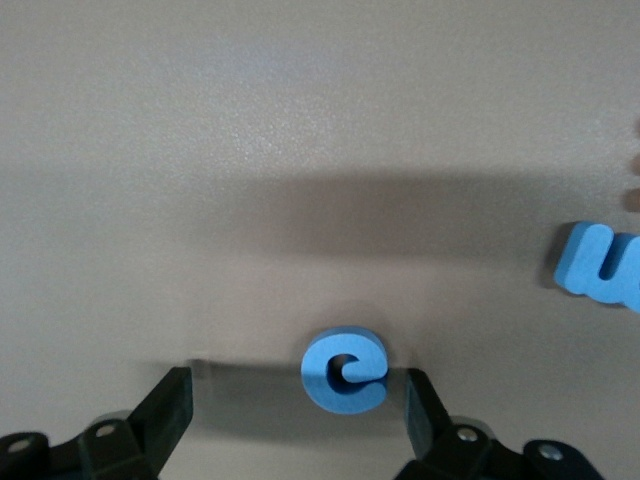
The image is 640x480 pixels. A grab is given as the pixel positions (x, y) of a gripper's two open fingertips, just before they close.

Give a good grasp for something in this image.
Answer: [[276, 362], [418, 371]]

